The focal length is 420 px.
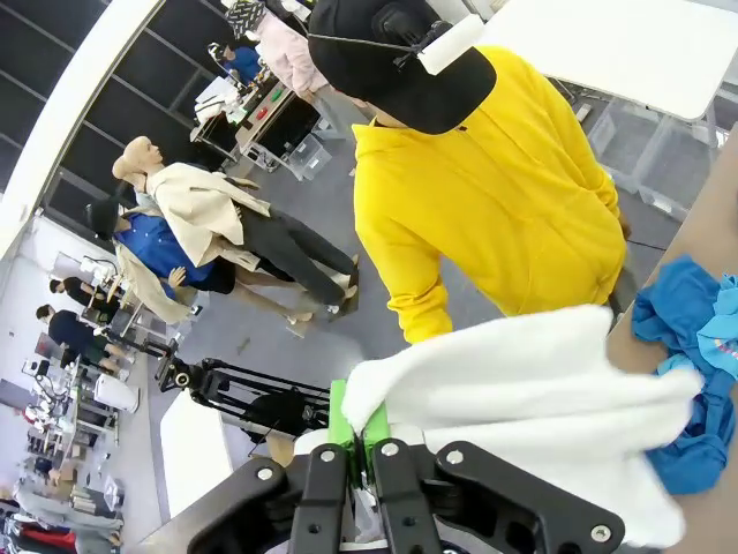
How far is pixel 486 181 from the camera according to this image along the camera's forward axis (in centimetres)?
64.6

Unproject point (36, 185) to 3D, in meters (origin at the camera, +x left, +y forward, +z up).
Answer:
(4.452, 4.242, 1.268)

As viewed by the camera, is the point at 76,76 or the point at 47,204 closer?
the point at 76,76

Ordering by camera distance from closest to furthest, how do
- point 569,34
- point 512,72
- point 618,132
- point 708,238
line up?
point 512,72
point 708,238
point 569,34
point 618,132

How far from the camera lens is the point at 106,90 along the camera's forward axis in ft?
13.727

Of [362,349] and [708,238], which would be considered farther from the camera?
[362,349]

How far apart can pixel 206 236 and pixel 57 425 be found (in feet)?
15.100

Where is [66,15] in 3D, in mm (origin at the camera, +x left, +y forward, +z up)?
(3604, 3281, 3155)

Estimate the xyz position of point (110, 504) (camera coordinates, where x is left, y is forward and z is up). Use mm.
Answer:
(3069, 3782, -2681)

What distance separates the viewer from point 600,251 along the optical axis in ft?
2.366

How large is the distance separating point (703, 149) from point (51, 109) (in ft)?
20.544

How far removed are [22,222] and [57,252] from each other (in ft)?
2.331

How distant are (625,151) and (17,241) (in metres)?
6.790

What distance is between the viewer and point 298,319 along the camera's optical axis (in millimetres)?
2743

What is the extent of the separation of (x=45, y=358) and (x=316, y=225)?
437.9 centimetres

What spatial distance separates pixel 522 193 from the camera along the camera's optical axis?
25.92 inches

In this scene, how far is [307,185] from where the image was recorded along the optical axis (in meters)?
3.840

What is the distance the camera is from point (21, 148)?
3.903m

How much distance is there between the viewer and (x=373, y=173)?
26.17 inches

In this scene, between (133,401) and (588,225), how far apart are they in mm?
5224

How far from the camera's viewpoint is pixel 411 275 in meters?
0.755

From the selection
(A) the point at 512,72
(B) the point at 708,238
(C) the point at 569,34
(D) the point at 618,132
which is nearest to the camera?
(A) the point at 512,72

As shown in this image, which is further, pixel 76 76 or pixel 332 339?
pixel 76 76
